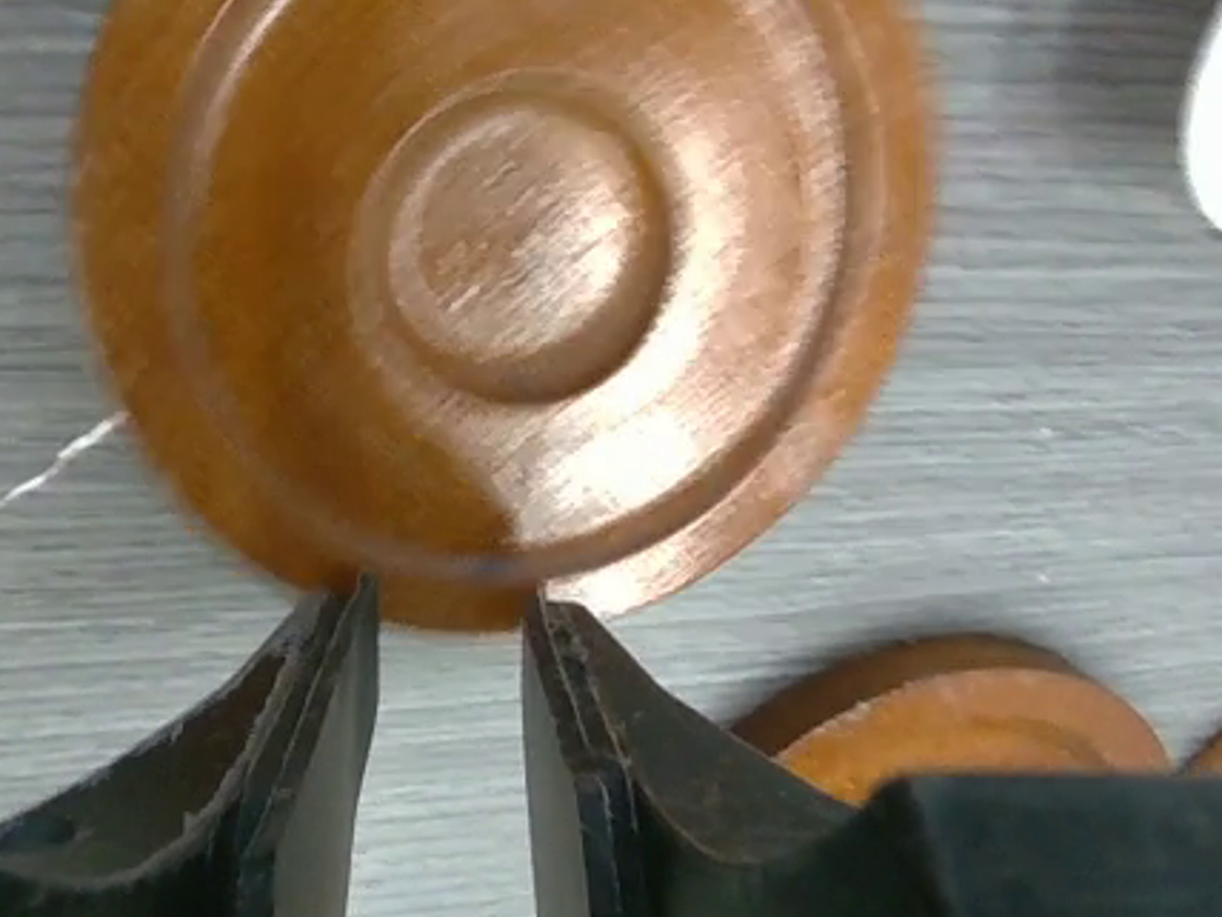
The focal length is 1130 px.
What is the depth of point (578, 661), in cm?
11.3
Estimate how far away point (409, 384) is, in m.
0.15
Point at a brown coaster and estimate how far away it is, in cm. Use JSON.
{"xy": [503, 144], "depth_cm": 13.9}
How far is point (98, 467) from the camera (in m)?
0.15
